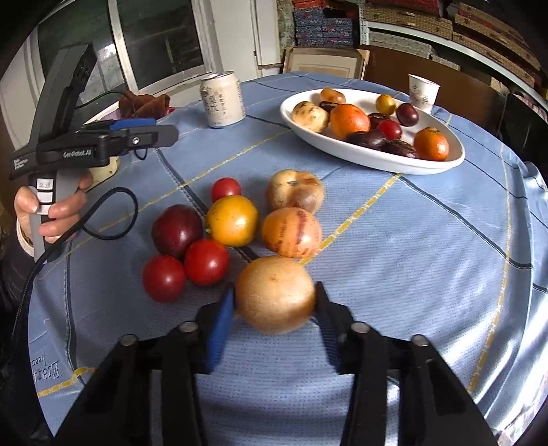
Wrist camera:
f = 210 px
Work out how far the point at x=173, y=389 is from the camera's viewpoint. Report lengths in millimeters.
~44 millimeters.

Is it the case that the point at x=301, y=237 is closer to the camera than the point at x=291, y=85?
Yes.

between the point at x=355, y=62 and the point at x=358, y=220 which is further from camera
The point at x=355, y=62.

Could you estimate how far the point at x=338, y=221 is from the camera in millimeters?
~162 millimeters.

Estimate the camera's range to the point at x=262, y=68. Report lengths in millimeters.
~1222 millimeters.

